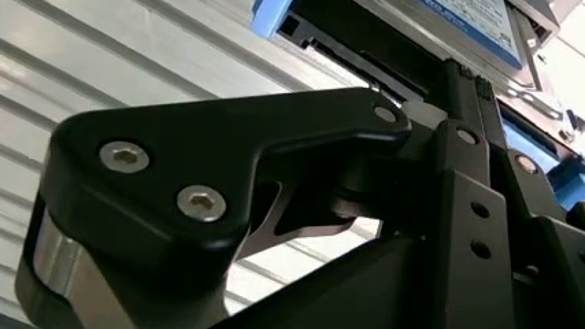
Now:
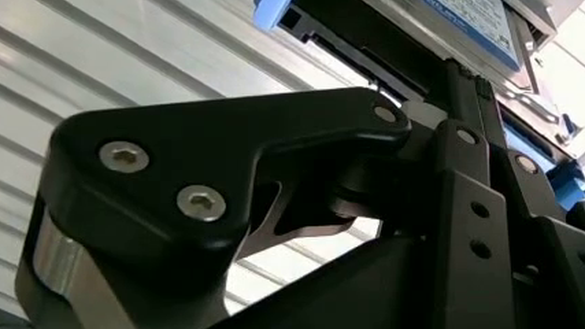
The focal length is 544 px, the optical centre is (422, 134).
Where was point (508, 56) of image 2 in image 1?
[510, 54]
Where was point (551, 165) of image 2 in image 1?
[555, 162]
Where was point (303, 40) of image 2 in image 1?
[302, 46]
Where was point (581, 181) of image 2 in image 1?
out of view
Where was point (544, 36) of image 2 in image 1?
[547, 32]
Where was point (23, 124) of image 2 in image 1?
[38, 139]
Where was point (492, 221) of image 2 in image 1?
on the gripper
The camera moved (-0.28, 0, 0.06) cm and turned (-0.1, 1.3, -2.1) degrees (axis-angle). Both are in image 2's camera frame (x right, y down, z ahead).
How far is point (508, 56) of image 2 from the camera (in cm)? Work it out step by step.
Same point in image 1: (510, 54)
Lens distortion: small
With the camera's turn undone = (510, 54) rotated by (0.1, -1.3, 2.1) degrees = (500, 56)
Parallax in x = 500 − 508 = -8 px, too small to triangulate
Estimated depth ≈ 19.9 cm
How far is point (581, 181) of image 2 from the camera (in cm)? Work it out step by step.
Same point in image 1: out of view, so can't triangulate
Estimated depth ≈ 17.2 cm
